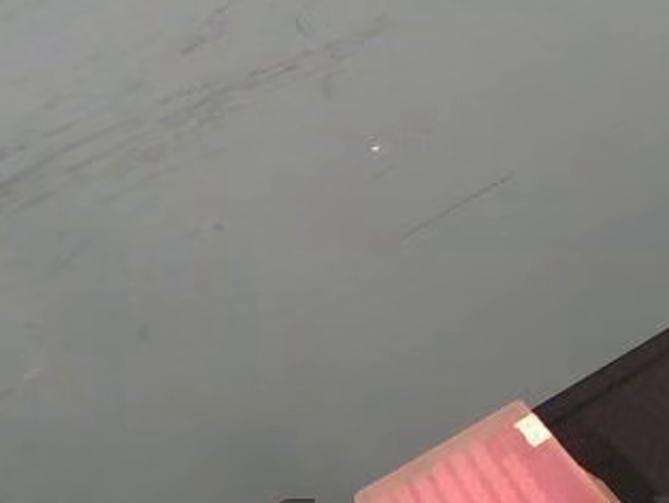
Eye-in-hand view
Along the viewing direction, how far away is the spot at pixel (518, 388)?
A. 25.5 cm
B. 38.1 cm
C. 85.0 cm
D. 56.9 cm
C
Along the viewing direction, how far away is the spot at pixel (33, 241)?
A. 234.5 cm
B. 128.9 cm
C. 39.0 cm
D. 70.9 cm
D
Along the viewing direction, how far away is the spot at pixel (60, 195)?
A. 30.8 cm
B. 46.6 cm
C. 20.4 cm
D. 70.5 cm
D
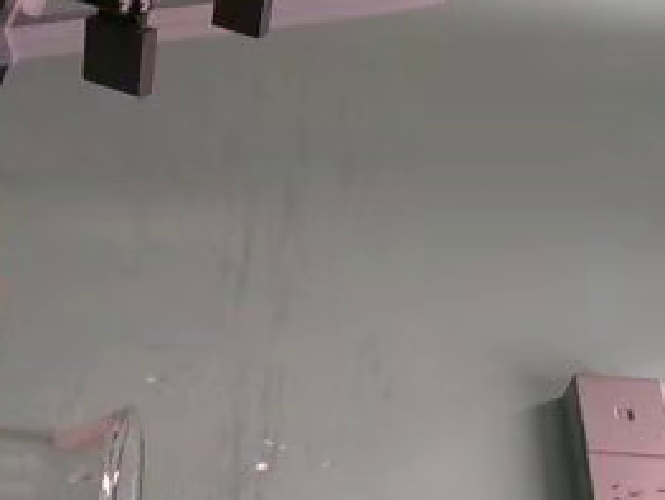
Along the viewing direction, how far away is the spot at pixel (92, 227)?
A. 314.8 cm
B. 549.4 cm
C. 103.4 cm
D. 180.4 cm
C
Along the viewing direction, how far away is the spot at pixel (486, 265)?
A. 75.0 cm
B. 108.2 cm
B
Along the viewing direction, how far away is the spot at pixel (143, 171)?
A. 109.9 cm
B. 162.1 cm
A
